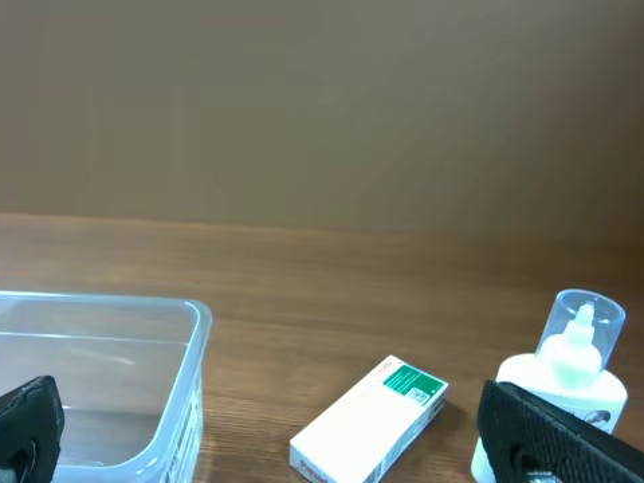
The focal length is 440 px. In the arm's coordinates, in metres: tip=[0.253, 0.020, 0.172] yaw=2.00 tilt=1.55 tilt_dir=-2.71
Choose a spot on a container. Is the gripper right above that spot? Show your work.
Container: at (117, 346)
Going straight down, the gripper lands: below the image
Gap right in the image ~ -0.116 m
Gap up in the image ~ 0.171 m
Image right, in the arm's axes = (cos(yaw), sin(yaw)) = (cos(2.00), sin(2.00)) = (-0.416, 0.909)
Image up, in the arm's axes = (-sin(yaw), cos(yaw)) = (-0.909, -0.416)
Move = gap right * image right + gap up * image up = -0.116 * (-0.416, 0.909) + 0.171 * (-0.909, -0.416) = (-0.107, -0.177) m
Target = tip + move = (0.253, 0.020) + (-0.107, -0.177) = (0.146, -0.157) m
Length of the move = sqrt((-0.107)**2 + (-0.177)**2) = 0.207 m
Lined up (within 0.02 m)? 0.207 >= 0.02, so no
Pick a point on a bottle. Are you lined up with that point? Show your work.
Bottle: at (561, 373)
Going straight down, the gripper lands: below the image
Gap right in the image ~ 0.145 m
Gap up in the image ~ 0.102 m
Image right, in the arm's axes = (cos(yaw), sin(yaw)) = (cos(2.00), sin(2.00)) = (-0.416, 0.909)
Image up, in the arm's axes = (-sin(yaw), cos(yaw)) = (-0.909, -0.416)
Move = gap right * image right + gap up * image up = 0.145 * (-0.416, 0.909) + 0.102 * (-0.909, -0.416) = (-0.153, 0.089) m
Target = tip + move = (0.253, 0.020) + (-0.153, 0.089) = (0.100, 0.109) m
Length of the move = sqrt((-0.153)**2 + 0.089**2) = 0.177 m
Lined up (within 0.02 m)? 0.177 >= 0.02, so no
